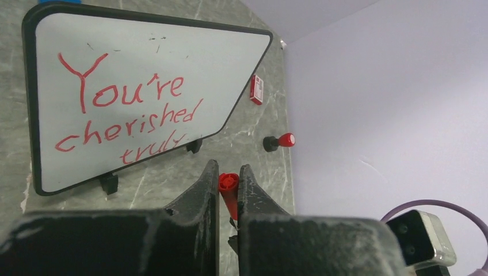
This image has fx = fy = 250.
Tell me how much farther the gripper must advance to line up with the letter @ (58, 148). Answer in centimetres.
Looks like 5.7 centimeters.
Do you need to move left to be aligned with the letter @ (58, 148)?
Yes
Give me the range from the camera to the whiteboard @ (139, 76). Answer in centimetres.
Close to 24.1 centimeters.
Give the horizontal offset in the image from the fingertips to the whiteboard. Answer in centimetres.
Close to 9.6 centimeters left.
